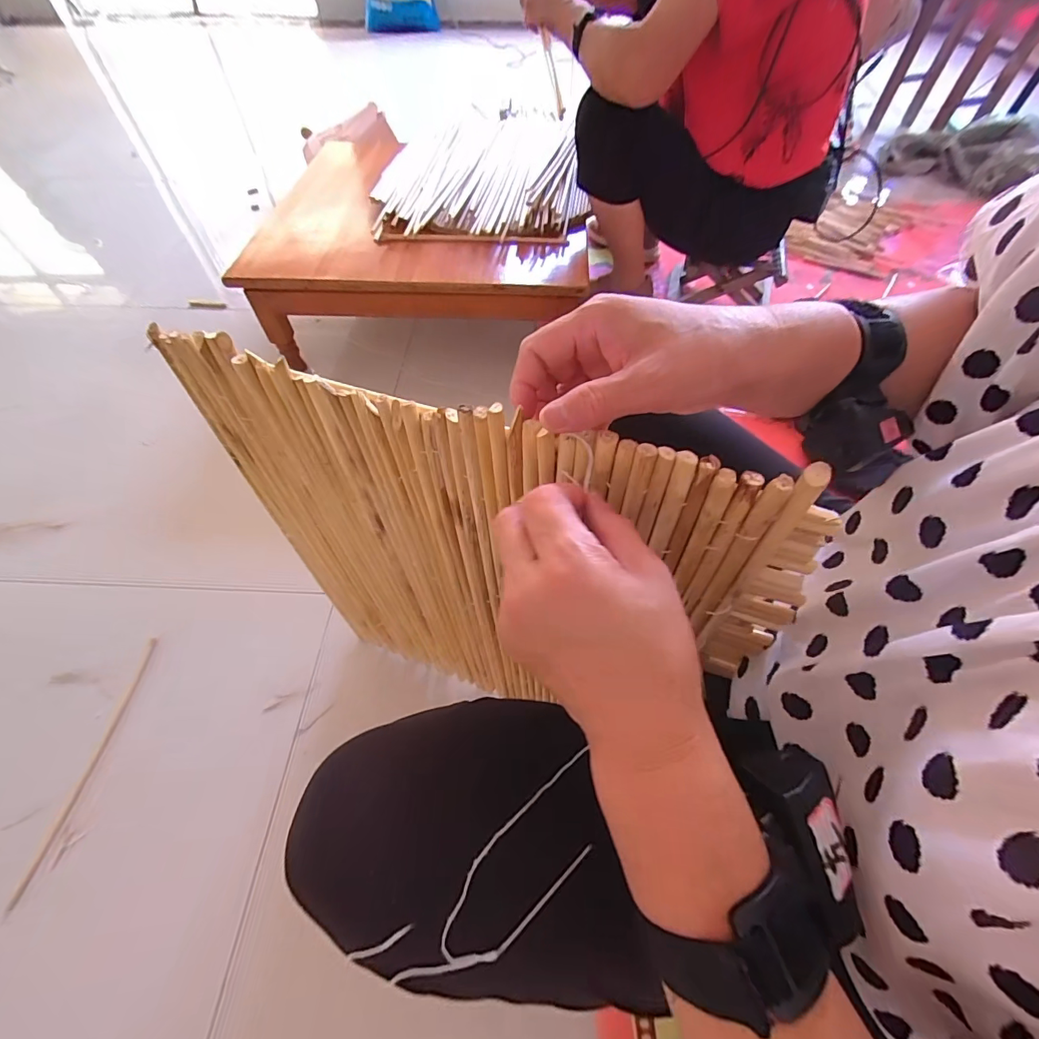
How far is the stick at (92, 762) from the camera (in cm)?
63.0
